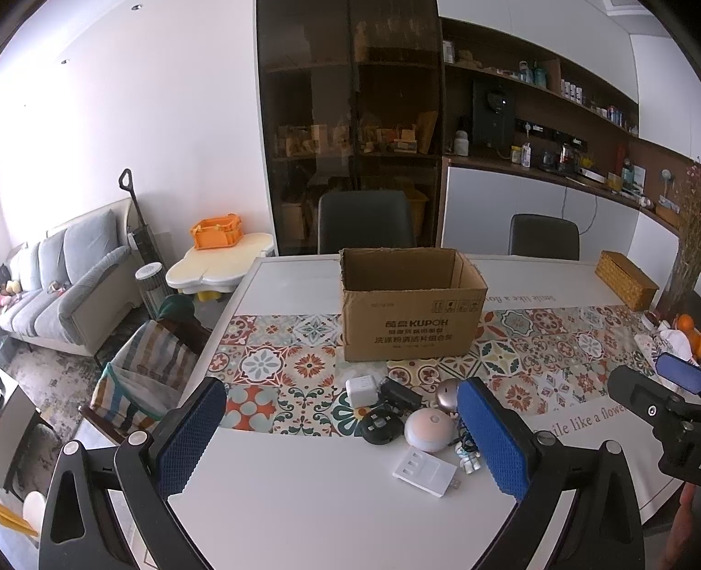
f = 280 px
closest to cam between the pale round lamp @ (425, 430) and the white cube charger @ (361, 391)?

the pale round lamp

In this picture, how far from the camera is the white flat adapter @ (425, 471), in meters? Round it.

0.29 meters

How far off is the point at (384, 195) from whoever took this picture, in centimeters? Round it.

110 centimeters

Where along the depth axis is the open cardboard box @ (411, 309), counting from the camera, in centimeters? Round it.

42 centimeters

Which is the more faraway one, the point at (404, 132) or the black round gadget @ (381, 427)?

the point at (404, 132)

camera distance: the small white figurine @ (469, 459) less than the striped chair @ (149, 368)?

yes

